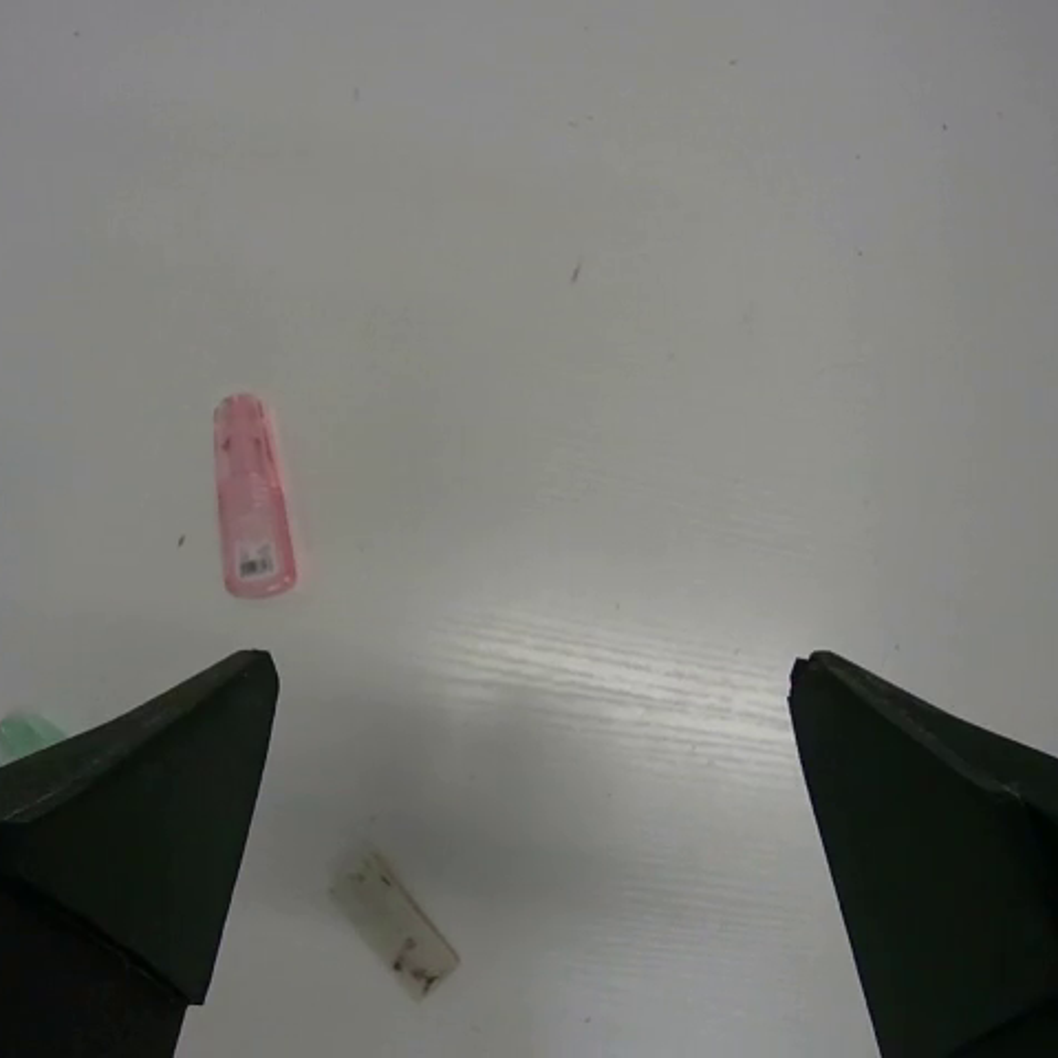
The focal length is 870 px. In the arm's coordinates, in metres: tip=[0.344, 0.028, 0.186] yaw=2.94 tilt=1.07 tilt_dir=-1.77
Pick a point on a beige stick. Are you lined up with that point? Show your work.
Beige stick: at (395, 924)
Spot straight below the gripper: (532, 699)
Offset right in the picture ≈ -0.050 m
Offset up in the picture ≈ -0.083 m
Picture right, in the arm's axes = (cos(yaw), sin(yaw)) = (cos(2.94), sin(2.94)) = (-0.980, 0.200)
Picture up, in the arm's axes = (-sin(yaw), cos(yaw)) = (-0.200, -0.980)
Move = offset right × picture right + offset up × picture up = -0.050 × (-0.980, 0.200) + (-0.083) × (-0.200, -0.980) = (0.066, 0.071) m
Goal = tip + move = (0.344, 0.028) + (0.066, 0.071) = (0.410, 0.099) m
Distance to move = √(0.066² + 0.071²) = 0.097 m
Lined up (within 0.02 m)? 0.097 ≥ 0.02, so no
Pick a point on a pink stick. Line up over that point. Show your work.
Pink stick: at (252, 497)
Spot straight below the gripper: (532, 699)
Offset right in the picture ≈ -0.112 m
Offset up in the picture ≈ 0.080 m
Picture right, in the arm's axes = (cos(yaw), sin(yaw)) = (cos(2.94), sin(2.94)) = (-0.980, 0.200)
Picture up, in the arm's axes = (-sin(yaw), cos(yaw)) = (-0.200, -0.980)
Move = offset right × picture right + offset up × picture up = -0.112 × (-0.980, 0.200) + 0.080 × (-0.200, -0.980) = (0.094, -0.101) m
Goal = tip + move = (0.344, 0.028) + (0.094, -0.101) = (0.438, -0.073) m
Distance to move = √(0.094² + (-0.101)²) = 0.138 m
Lined up to begin with (within 0.02 m)? 0.138 ≥ 0.02, so no
